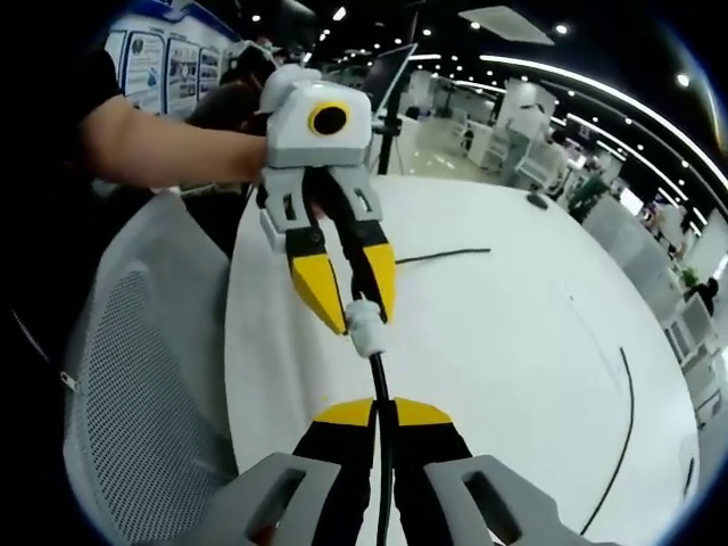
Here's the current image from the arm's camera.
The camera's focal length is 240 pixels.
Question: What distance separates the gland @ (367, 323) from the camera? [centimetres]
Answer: 12.9 cm

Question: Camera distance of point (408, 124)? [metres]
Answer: 1.717 m

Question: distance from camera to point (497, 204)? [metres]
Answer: 0.636 m

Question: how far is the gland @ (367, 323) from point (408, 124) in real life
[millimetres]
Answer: 2114 mm

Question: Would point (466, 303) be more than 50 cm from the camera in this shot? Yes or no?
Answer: No

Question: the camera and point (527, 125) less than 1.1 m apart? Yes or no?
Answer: No

